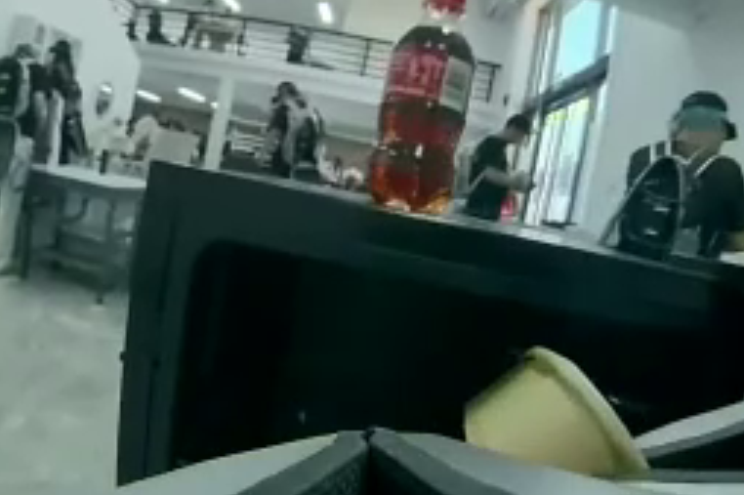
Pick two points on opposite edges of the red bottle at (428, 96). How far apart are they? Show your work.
Actual span ≈ 5.3 cm
Edges: (385, 89), (466, 103)
Span in the image = √((466 - 385)² + (103 - 89)²) = 82 px
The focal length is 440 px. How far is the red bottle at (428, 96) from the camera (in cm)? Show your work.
Depth = focal length × actual span / span in the image = 440 × 5.3 / 82 = 28.4 cm
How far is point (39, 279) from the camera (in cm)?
270.1
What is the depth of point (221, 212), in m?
0.223
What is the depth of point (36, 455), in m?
1.205
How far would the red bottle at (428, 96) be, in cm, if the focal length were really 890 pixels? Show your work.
Depth = focal length × actual span / span in the image = 890 × 5.3 / 82 = 57.5 cm
